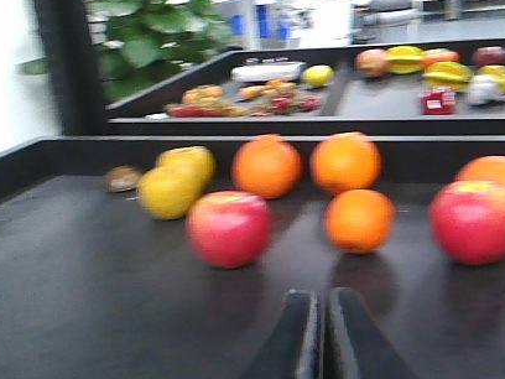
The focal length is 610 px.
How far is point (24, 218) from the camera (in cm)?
94.0
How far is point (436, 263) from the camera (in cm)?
69.8
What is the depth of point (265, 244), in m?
0.737
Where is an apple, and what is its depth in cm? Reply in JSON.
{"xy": [228, 223], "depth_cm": 69.5}
